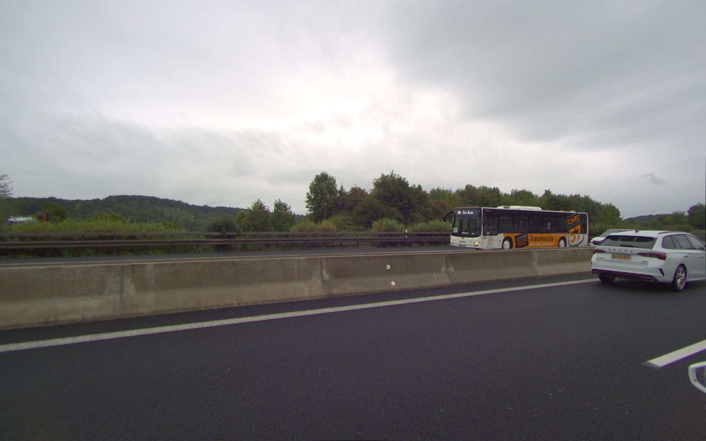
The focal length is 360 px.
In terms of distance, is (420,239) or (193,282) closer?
(193,282)

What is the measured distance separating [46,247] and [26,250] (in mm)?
1348

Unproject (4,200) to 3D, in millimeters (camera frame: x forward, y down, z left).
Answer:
(47901, -2922, 46455)

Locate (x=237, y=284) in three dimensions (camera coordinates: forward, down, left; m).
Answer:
(6.65, 1.08, 2.17)

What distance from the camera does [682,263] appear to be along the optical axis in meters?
9.22

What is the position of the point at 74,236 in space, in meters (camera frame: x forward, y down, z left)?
(19.07, 0.69, 14.85)

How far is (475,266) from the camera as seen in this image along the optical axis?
9.87m

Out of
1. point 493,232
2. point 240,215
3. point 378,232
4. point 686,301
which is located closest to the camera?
point 686,301

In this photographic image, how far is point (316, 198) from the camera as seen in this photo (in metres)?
59.8

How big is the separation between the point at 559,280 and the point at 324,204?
167 ft

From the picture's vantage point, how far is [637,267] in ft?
26.5

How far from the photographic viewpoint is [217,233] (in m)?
21.5

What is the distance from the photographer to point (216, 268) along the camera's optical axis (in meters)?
6.53

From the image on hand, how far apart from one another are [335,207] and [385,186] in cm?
904

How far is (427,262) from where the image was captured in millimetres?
9047

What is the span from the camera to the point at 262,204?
56.8m

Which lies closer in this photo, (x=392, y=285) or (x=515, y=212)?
(x=392, y=285)

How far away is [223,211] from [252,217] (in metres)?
34.6

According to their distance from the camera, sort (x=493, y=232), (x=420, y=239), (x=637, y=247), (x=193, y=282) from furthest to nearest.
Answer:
(x=420, y=239) > (x=493, y=232) > (x=637, y=247) > (x=193, y=282)

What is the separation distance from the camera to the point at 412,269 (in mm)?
8775

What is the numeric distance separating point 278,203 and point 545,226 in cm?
3427

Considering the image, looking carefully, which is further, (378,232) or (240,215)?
(240,215)

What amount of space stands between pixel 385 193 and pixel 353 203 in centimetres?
547
